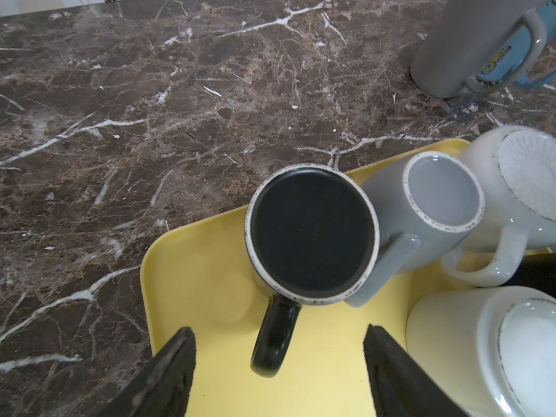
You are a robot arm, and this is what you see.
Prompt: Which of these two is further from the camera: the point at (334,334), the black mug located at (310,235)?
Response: The point at (334,334) lies farther out.

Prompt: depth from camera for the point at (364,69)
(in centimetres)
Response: The point at (364,69) sits about 32.3 cm away.

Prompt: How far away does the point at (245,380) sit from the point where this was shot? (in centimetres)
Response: Depth: 18.7 cm.

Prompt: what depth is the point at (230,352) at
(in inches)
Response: The point at (230,352) sits about 7.6 in away.

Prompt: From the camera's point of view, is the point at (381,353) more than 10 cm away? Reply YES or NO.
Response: NO.

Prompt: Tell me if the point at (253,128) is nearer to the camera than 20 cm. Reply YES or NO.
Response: NO.

